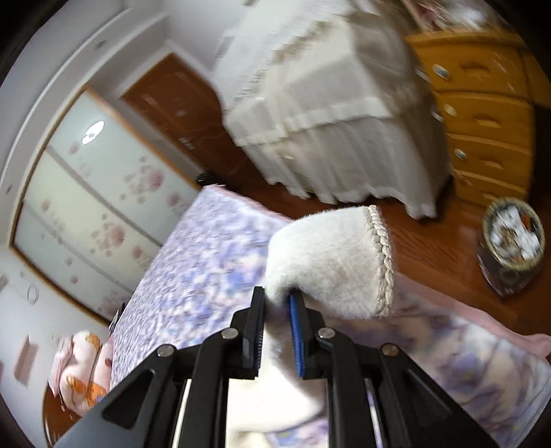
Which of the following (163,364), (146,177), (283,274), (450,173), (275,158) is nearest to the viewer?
(163,364)

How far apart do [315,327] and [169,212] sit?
217.0cm

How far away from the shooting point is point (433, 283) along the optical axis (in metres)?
0.618

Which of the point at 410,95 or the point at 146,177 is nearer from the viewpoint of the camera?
the point at 410,95

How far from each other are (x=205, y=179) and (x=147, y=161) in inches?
27.26

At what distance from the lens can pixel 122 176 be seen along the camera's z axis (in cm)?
157.9

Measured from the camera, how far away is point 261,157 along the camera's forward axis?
162.2 centimetres

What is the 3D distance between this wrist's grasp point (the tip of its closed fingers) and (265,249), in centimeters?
34.2

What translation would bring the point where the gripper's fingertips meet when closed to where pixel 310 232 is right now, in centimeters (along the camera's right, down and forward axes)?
(2.0, -3.9, 0.5)

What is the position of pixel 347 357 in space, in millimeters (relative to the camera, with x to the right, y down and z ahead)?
(25, 41, 61)

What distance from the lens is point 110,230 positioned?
1664 millimetres

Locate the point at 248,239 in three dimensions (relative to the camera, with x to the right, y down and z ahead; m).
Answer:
(-0.074, 0.007, 0.546)

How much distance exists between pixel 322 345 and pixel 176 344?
0.589 meters

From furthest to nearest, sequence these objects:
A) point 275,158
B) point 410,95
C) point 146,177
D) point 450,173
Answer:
1. point 146,177
2. point 275,158
3. point 450,173
4. point 410,95

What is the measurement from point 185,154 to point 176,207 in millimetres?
824

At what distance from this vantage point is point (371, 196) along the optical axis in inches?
42.57

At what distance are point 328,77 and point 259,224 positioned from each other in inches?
21.15

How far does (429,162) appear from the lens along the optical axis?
617 mm

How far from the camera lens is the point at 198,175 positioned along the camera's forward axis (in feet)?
8.104

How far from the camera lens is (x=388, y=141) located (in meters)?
0.601

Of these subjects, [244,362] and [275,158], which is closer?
[244,362]

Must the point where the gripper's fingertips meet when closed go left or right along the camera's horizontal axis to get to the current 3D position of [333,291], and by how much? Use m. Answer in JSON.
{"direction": "right", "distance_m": 0.029}

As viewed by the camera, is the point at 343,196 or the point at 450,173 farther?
the point at 343,196

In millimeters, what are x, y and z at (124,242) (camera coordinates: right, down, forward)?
(-1577, 63, 1779)

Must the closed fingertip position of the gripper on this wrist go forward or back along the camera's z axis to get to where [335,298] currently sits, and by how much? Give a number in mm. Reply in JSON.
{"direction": "back", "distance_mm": 23}

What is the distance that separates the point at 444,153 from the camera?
635mm

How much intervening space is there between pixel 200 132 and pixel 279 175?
1473mm
